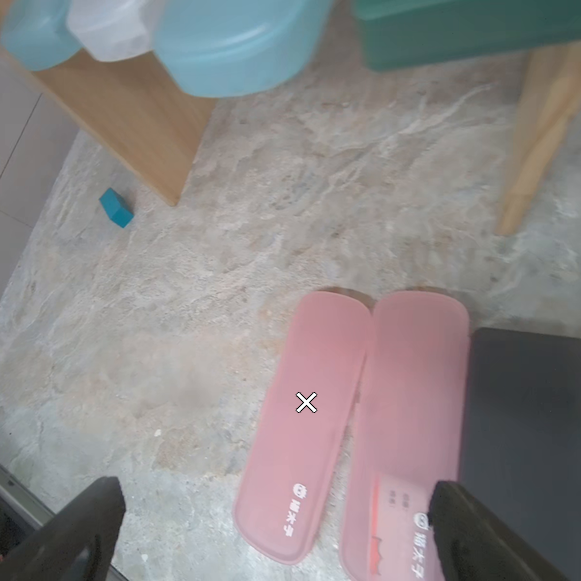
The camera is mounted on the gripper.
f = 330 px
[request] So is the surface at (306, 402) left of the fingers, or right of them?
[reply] right
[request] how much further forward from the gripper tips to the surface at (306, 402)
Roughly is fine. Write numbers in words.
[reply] one hundred sixty-seven millimetres
